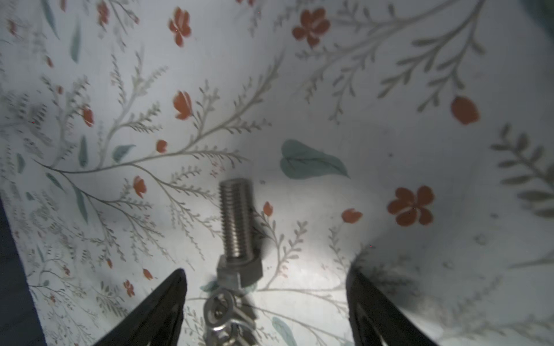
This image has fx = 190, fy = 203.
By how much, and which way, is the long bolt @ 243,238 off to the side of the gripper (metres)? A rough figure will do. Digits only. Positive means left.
+0.01

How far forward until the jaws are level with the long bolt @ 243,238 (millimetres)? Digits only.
12

